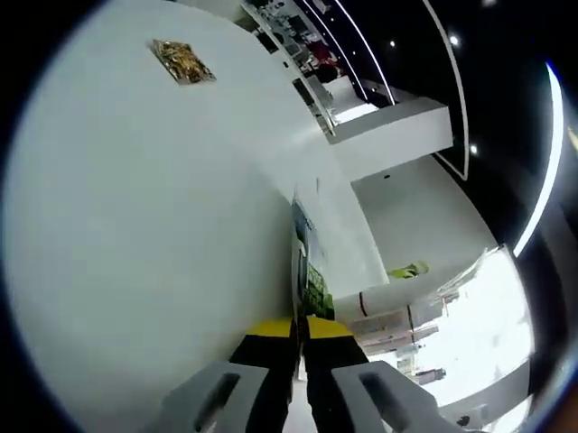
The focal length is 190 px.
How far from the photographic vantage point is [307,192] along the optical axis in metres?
0.271

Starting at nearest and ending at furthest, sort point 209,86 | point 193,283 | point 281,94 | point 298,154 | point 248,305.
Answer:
point 193,283
point 248,305
point 209,86
point 298,154
point 281,94

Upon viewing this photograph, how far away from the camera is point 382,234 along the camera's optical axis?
258.5 cm

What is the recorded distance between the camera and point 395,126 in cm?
201.2

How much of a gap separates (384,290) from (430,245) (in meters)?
2.581

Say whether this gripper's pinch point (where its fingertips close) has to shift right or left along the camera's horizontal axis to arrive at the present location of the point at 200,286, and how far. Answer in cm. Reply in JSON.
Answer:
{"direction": "left", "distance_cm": 4.4}

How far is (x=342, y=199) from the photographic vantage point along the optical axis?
52.5cm

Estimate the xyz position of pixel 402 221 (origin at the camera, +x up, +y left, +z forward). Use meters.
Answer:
(0.105, -1.550, 2.530)

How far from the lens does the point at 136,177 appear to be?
0.063 metres

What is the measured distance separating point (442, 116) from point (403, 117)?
67.5 cm

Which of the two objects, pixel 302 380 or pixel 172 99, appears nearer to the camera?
pixel 172 99

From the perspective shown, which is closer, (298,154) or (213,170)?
(213,170)

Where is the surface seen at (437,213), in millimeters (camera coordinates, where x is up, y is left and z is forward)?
(227, -2081, 2282)

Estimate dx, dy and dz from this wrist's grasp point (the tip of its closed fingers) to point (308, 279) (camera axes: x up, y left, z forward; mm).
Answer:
(10, -11, 25)

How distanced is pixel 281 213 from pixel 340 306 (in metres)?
0.118

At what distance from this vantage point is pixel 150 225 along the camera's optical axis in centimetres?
6.6

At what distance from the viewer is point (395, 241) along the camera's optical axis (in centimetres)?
242.5

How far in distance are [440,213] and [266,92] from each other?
9.655 feet

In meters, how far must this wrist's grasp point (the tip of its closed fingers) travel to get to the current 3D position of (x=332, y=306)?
0.084

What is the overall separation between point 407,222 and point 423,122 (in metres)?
1.483

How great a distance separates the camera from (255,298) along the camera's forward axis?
11.1 cm

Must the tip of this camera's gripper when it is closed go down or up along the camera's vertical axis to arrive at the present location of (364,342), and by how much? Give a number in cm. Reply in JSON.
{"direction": "down", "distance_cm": 7.1}

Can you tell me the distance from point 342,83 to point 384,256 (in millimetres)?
5568

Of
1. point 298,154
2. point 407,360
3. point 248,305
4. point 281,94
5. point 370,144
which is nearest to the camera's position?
point 248,305

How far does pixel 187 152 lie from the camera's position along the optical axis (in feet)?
0.314

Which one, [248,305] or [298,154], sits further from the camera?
[298,154]

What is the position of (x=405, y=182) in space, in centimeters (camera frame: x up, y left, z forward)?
(79.5, -187.4, 286.1)
